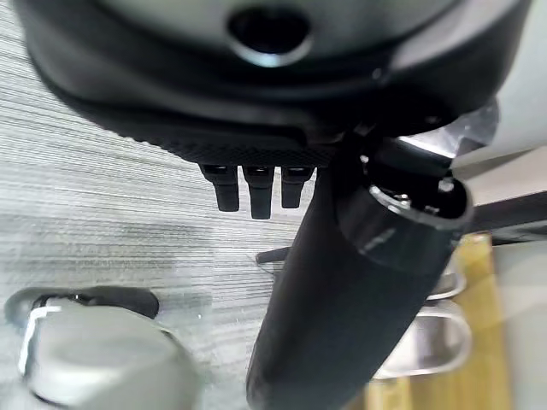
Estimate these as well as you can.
Input: Depth of the point at (x=443, y=143) from the viewer, in cm? Round it. Number only.
Output: 6
Input: Depth of the point at (x=93, y=282) from the viewer, in cm? Round it. Number only.
Output: 43
Input: Depth of the point at (x=192, y=261) from the viewer, in cm? Round it. Number only.
Output: 52
Input: Depth of the point at (x=59, y=216) from the viewer, in cm? Round it. Number only.
Output: 42
Input: Depth of the point at (x=50, y=95) from the viewer, in cm? Round it. Number only.
Output: 43
Input: Depth of the point at (x=141, y=190) from the viewer, in cm? Round it. Number only.
Output: 49
Input: Camera-to-point at (x=16, y=166) range, in cm? Round it. Number only.
Output: 40
Input: What's the as-the-crow-flies distance from the point at (x=141, y=190) to the point at (x=59, y=216), in cm? Round it. Number only.
Output: 13
